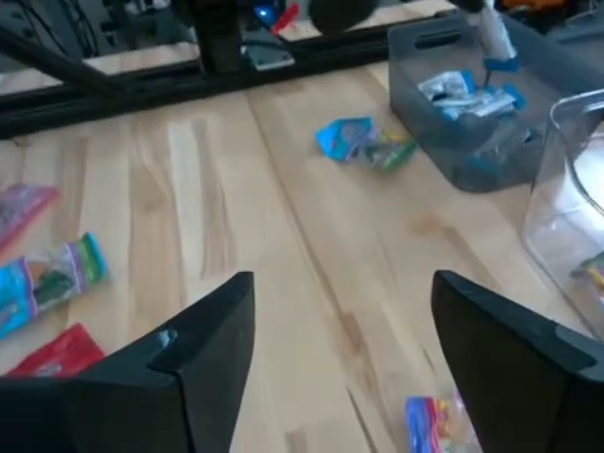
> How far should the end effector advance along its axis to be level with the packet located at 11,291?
about 17.1 centimeters
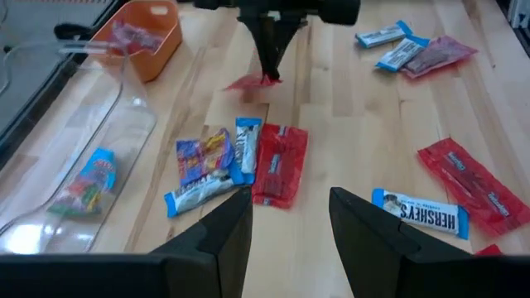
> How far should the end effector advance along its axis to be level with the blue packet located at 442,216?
about 13.1 centimeters
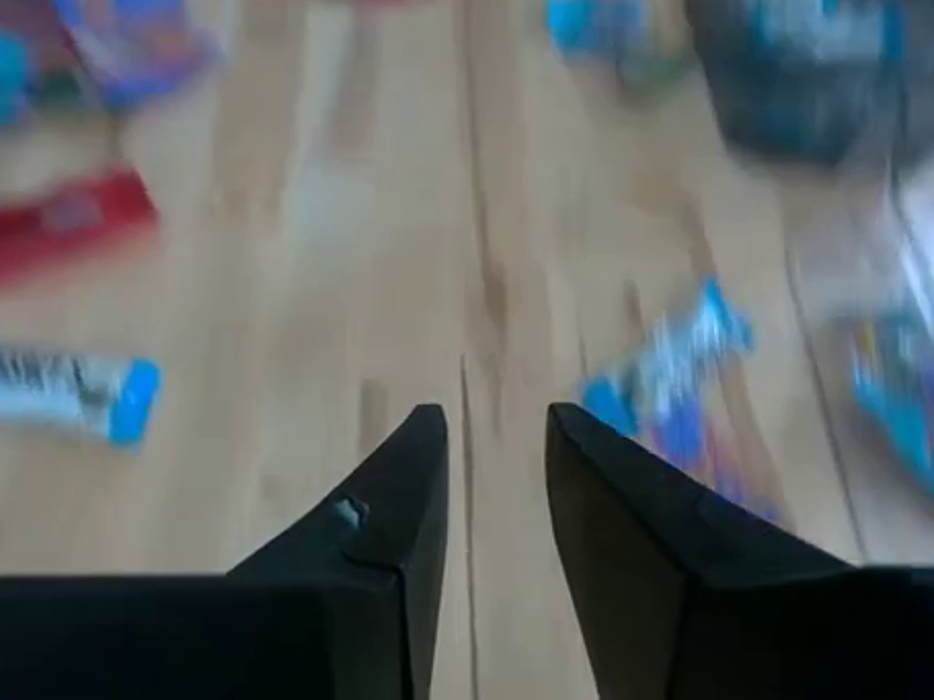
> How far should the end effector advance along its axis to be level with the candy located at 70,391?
about 14.3 centimeters
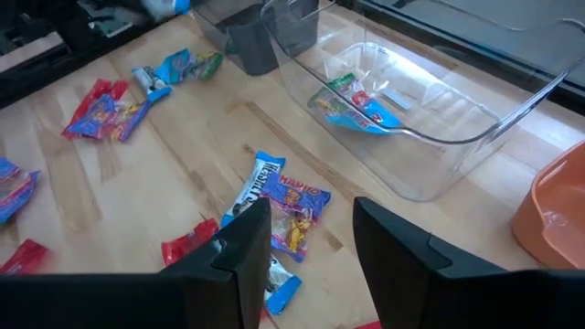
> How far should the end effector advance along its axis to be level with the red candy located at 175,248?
about 14.4 centimeters
